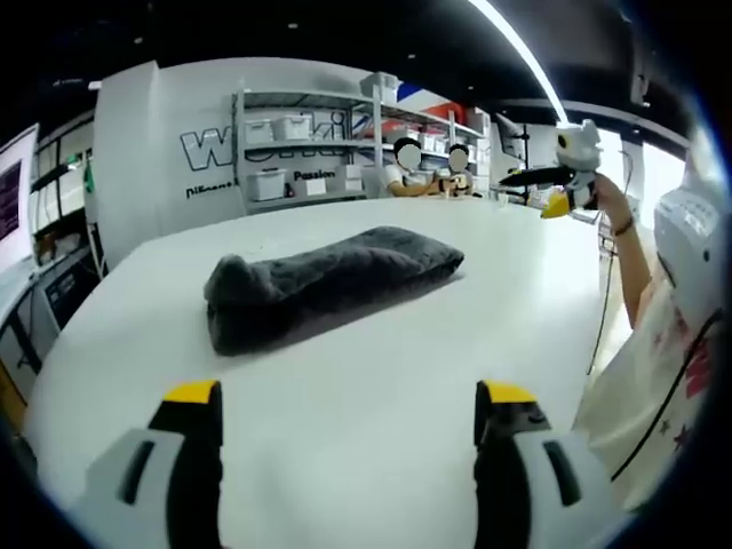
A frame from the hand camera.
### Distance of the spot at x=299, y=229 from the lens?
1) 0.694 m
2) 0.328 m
1) 0.694 m

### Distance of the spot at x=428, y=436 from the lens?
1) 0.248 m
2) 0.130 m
2) 0.130 m

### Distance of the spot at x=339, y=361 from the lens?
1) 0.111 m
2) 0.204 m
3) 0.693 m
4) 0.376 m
2) 0.204 m

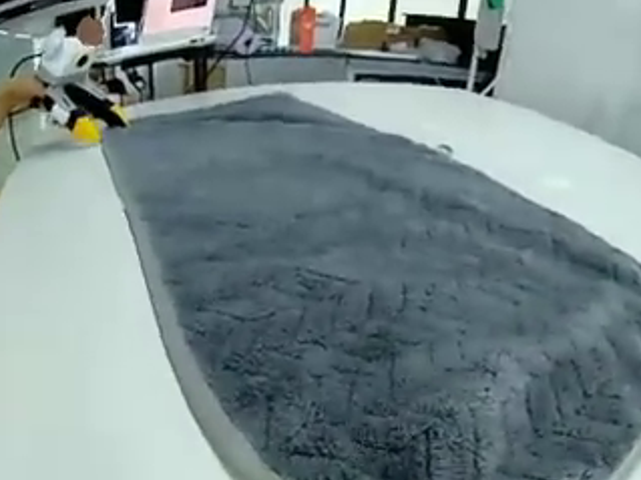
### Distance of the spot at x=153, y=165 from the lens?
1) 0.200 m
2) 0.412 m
2) 0.412 m

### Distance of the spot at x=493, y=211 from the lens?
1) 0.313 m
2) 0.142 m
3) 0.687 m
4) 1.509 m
1) 0.313 m

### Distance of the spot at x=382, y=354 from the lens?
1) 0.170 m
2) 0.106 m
1) 0.170 m

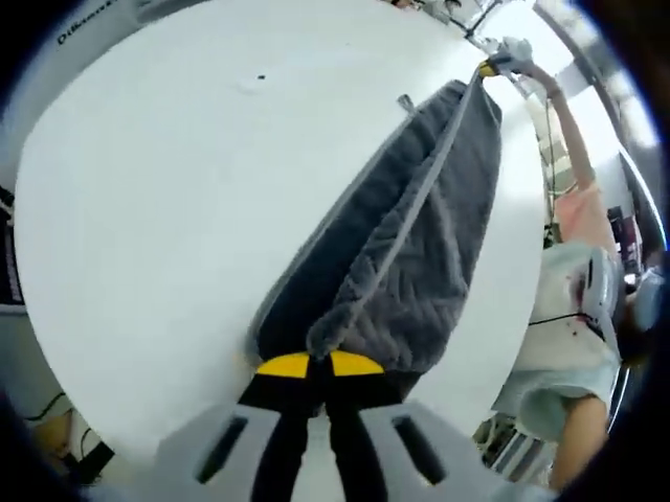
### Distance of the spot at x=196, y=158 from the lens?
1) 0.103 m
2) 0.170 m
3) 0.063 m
2) 0.170 m

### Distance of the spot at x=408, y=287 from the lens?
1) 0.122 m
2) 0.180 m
2) 0.180 m

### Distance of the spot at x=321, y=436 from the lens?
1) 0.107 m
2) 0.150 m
2) 0.150 m

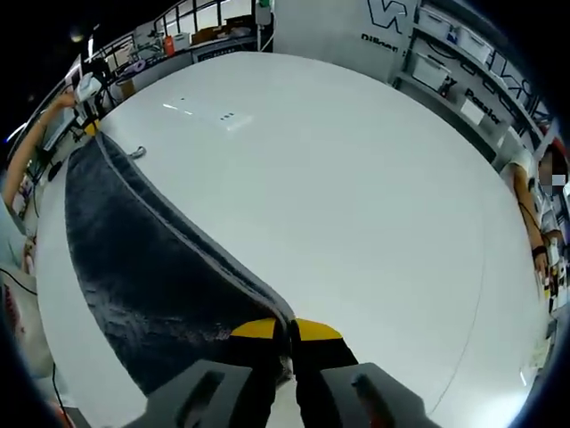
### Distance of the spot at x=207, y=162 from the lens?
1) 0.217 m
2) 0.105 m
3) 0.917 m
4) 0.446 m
1) 0.217 m

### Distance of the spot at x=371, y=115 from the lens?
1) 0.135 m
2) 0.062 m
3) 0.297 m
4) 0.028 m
3) 0.297 m

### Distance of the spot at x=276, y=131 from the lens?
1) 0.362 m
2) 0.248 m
2) 0.248 m

